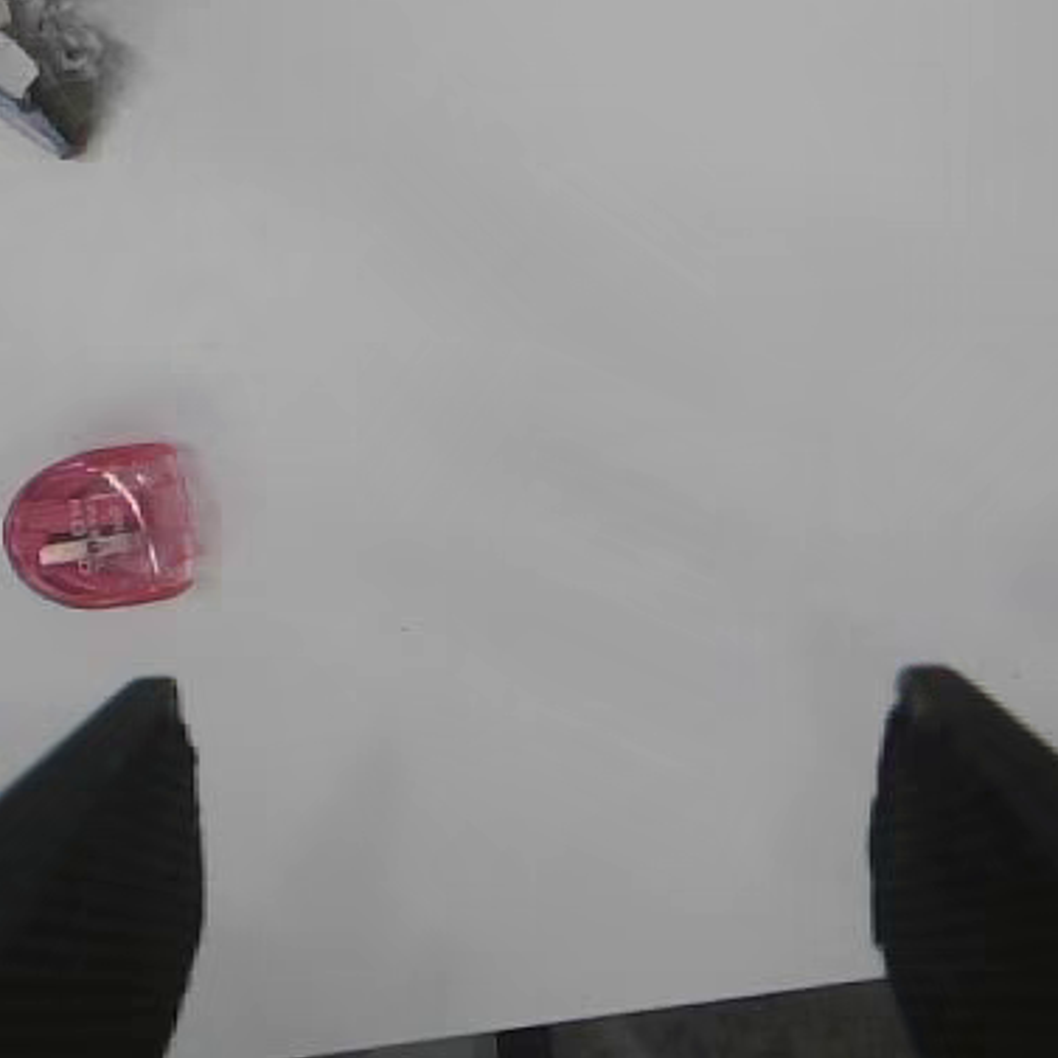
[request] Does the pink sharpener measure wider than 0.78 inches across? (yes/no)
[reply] yes
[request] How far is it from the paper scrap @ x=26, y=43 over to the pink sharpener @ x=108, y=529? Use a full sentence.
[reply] The vector from the paper scrap to the pink sharpener has a length of 4.3 inches.
